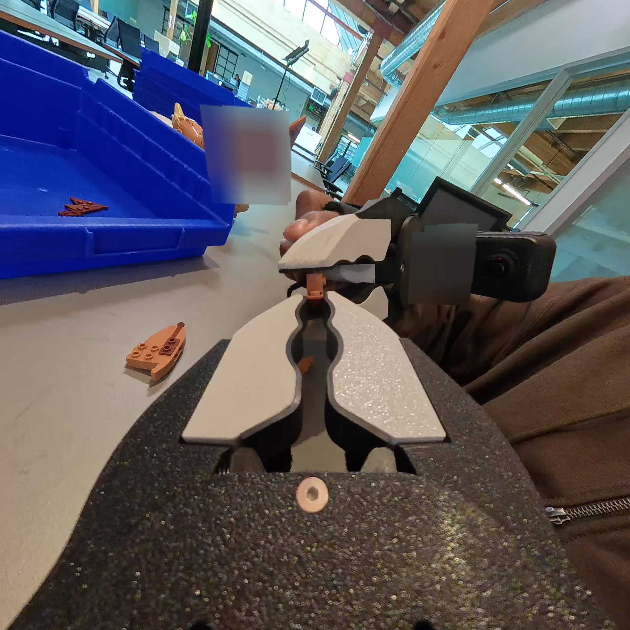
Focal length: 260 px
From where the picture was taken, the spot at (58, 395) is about 145 mm away.
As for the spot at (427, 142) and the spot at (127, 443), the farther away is the spot at (427, 142).
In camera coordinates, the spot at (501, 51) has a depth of 3111 mm.
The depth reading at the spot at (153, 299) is 231 mm.
